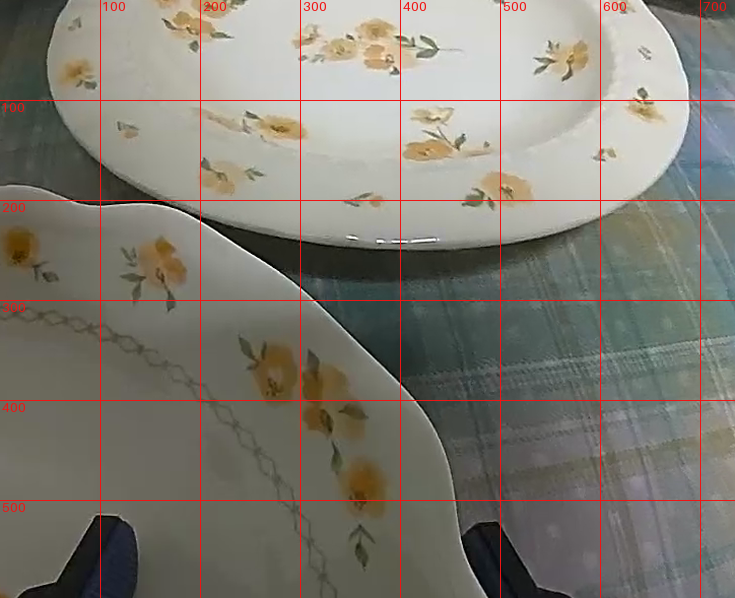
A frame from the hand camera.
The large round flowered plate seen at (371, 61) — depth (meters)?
0.205 metres
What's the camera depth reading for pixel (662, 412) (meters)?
0.150 metres
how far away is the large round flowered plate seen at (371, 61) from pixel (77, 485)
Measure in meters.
0.162 metres
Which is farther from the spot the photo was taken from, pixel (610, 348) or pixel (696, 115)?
pixel (696, 115)
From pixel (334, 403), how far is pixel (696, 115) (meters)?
0.202 metres
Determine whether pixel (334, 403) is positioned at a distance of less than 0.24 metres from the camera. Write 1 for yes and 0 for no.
1
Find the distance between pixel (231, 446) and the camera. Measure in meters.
0.118 metres
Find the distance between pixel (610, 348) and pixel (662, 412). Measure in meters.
0.022 metres
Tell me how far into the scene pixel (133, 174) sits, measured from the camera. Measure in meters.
0.137 metres
